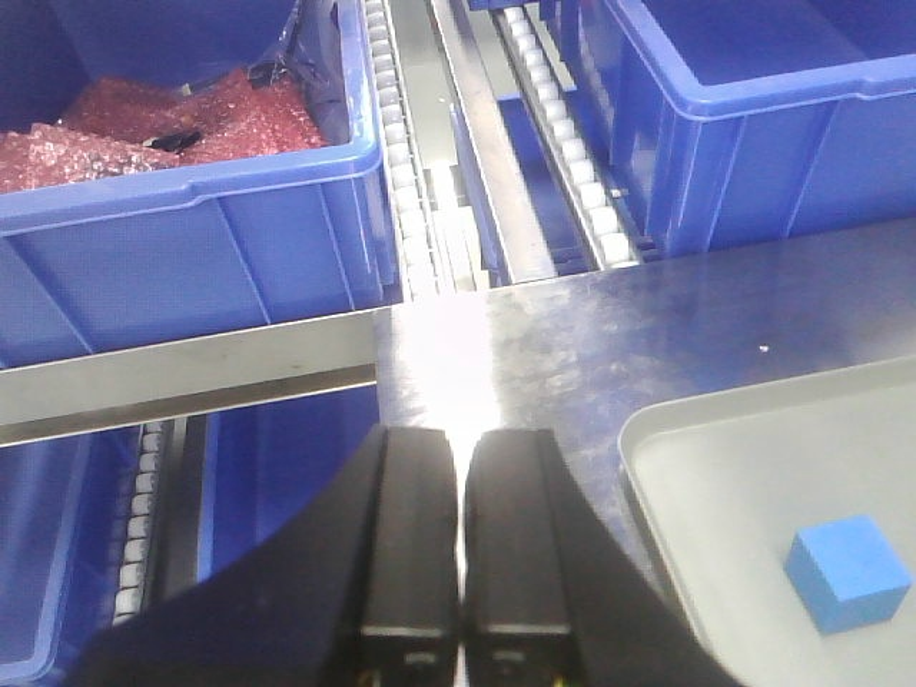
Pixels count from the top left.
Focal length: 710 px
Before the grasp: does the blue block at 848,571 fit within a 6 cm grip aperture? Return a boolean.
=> True
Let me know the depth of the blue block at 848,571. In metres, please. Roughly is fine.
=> 0.31 m.
